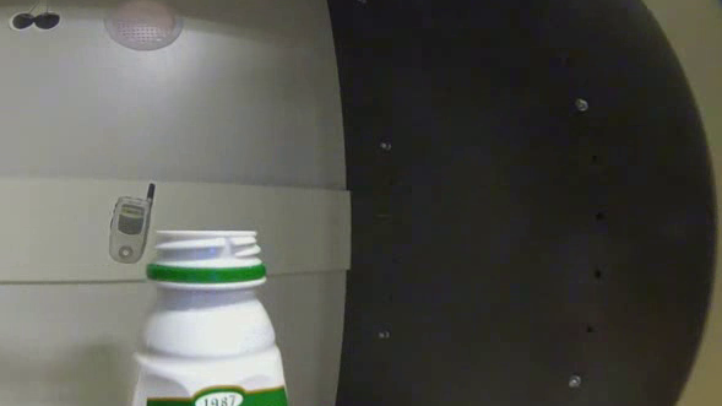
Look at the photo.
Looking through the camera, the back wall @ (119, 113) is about 9.6 inches away.
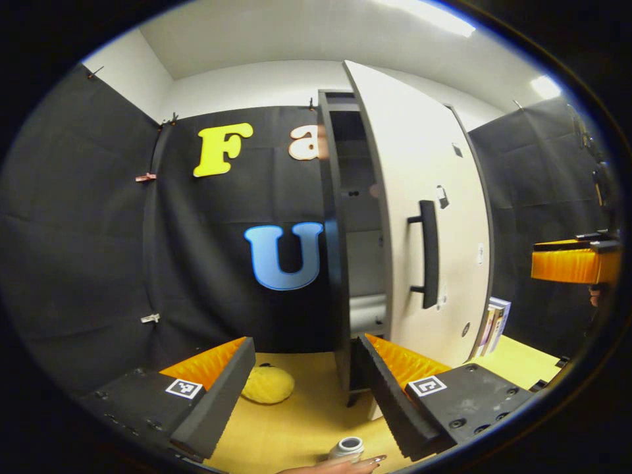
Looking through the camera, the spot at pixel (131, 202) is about 26.1 inches away.
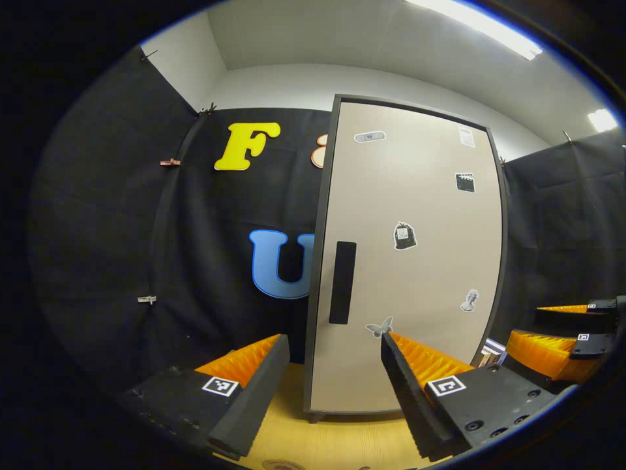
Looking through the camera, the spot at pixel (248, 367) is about 3.7 inches away.
